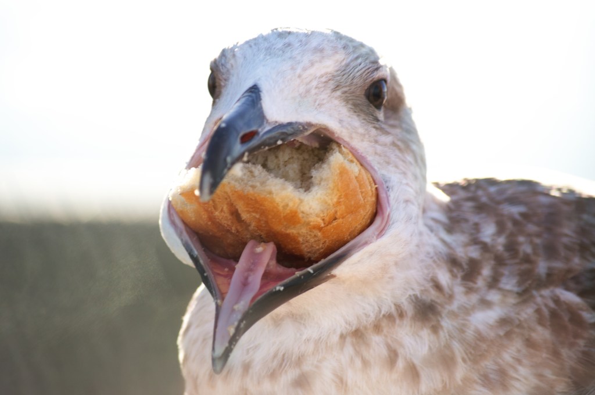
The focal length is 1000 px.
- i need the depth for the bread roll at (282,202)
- 12.3 inches from the camera.
